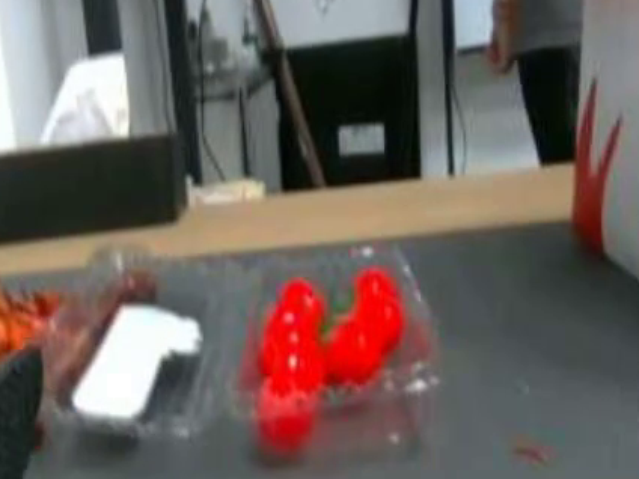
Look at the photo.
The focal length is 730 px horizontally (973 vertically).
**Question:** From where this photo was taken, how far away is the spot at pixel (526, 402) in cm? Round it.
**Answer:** 41 centimetres

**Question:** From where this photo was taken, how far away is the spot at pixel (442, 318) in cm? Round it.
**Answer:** 52 centimetres

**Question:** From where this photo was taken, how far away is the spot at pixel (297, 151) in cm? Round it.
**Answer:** 278 centimetres

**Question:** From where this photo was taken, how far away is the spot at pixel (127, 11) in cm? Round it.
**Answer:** 123 centimetres

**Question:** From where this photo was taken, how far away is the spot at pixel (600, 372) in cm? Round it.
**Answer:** 43 centimetres

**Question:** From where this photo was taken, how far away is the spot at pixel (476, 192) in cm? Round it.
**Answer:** 81 centimetres

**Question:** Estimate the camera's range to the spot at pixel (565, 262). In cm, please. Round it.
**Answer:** 59 centimetres

